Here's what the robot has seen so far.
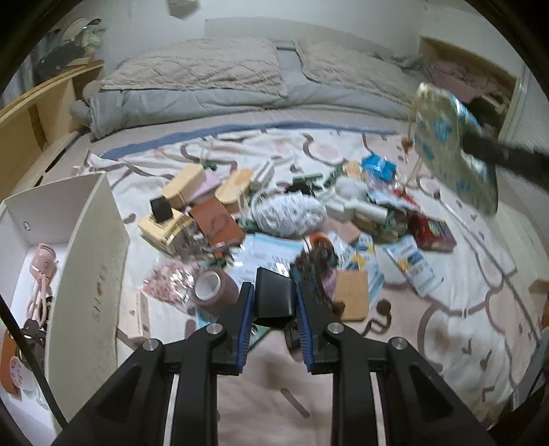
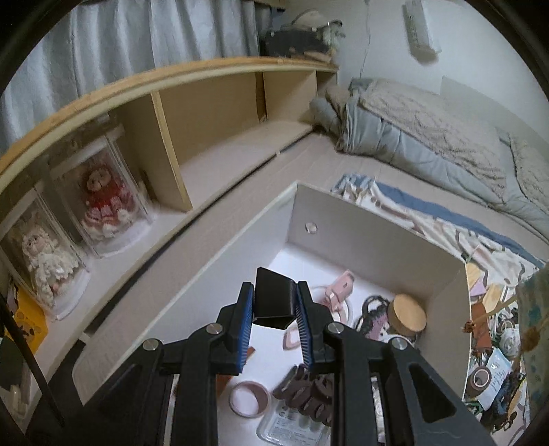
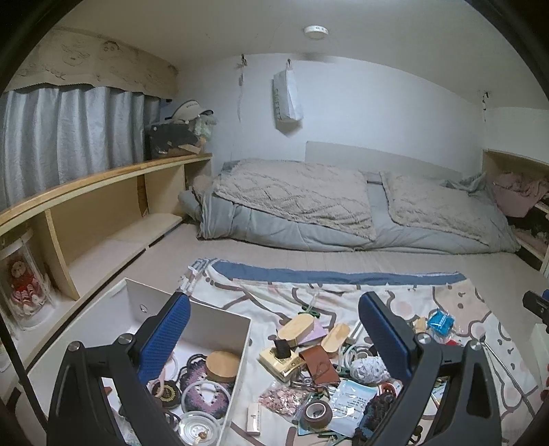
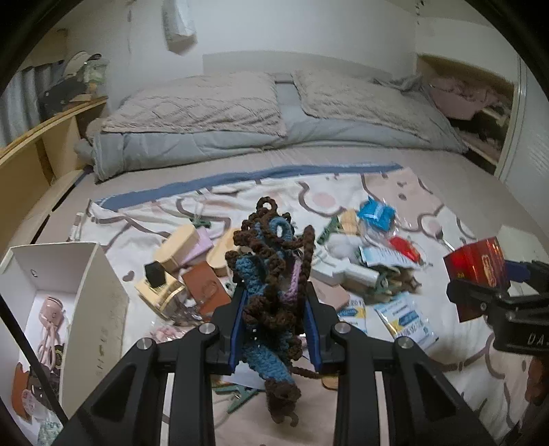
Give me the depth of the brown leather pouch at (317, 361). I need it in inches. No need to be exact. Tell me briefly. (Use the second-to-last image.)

Close to 13 inches.

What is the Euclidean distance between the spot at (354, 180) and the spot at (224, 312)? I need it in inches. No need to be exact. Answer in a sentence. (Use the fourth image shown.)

The distance is about 19 inches.

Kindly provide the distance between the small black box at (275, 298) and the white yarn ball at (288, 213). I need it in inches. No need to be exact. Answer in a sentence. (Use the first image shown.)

I'd say 6 inches.

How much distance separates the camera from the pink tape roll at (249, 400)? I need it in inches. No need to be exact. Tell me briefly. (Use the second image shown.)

7 inches.

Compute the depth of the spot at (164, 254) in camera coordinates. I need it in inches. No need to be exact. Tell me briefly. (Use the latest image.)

12 inches, roughly.

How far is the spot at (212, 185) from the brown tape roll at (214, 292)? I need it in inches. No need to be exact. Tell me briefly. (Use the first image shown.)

Looks like 8 inches.

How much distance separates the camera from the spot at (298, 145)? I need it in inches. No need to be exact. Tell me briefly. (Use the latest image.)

29 inches from the camera.

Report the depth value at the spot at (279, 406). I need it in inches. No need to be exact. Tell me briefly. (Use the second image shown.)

Roughly 7 inches from the viewpoint.

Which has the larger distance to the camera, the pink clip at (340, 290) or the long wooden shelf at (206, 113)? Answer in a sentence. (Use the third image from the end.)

The long wooden shelf is further.

